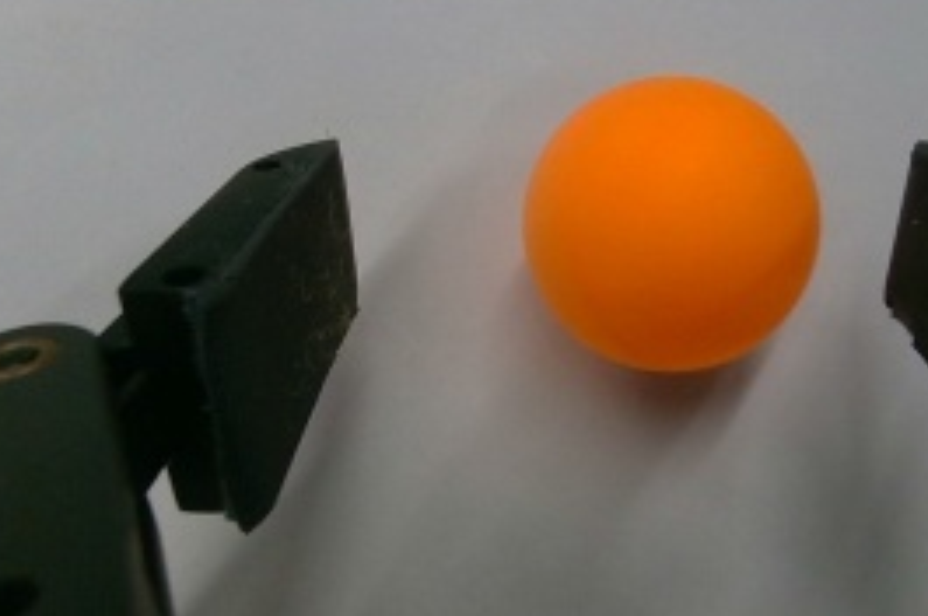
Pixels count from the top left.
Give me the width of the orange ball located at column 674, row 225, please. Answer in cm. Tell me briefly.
3.8 centimeters

